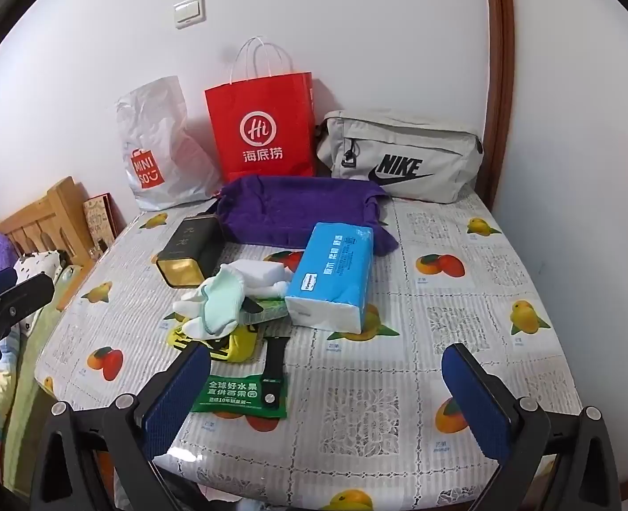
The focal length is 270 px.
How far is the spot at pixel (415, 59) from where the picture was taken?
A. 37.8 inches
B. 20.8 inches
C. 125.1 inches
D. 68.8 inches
B
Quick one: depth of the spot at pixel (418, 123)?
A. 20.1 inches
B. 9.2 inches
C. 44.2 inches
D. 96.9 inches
A
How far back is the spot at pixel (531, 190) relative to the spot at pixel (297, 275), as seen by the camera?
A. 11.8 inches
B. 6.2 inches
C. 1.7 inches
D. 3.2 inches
B
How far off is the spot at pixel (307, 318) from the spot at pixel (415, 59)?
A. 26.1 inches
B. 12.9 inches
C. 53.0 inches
A
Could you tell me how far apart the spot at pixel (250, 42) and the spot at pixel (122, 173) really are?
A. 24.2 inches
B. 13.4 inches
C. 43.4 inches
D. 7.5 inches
A
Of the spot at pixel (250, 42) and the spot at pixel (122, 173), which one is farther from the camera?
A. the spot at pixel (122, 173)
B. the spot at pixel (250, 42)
A
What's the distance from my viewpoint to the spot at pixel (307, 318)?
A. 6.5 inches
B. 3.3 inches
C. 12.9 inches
C
